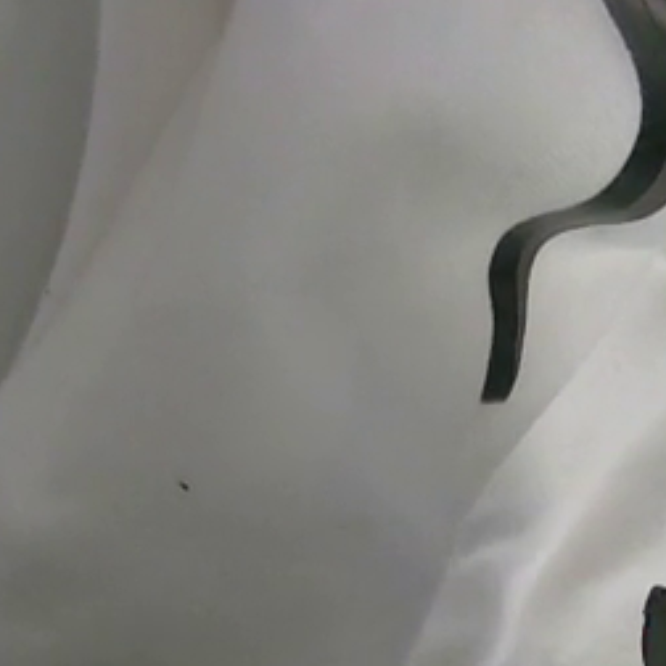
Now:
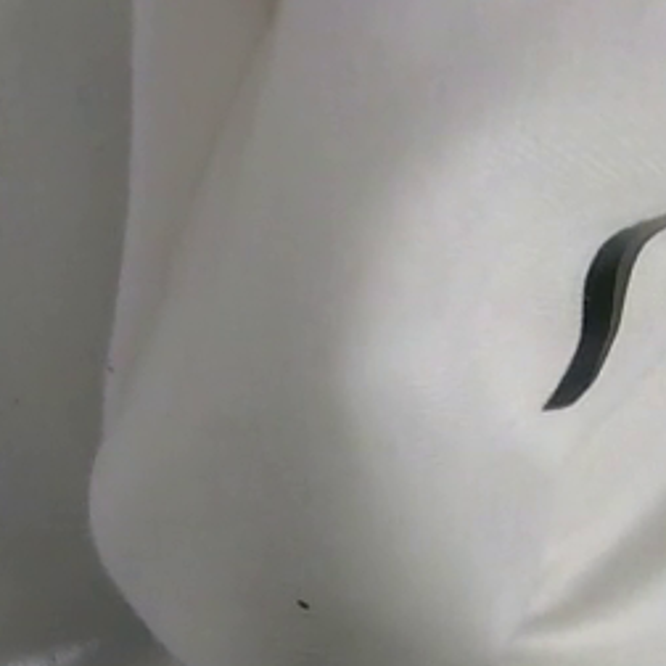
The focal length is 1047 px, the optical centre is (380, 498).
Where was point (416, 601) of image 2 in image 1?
moved
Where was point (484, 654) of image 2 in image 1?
moved
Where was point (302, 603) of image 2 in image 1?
moved
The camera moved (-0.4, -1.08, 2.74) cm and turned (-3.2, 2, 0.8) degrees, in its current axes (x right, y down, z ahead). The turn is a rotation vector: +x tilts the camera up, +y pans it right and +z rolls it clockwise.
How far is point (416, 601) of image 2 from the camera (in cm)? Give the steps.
Match in image 1: it moved, so can't triangulate
Depth ~ 10.4 cm
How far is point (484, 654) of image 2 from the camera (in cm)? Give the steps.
Match in image 1: it moved, so can't triangulate
Depth ~ 11.1 cm
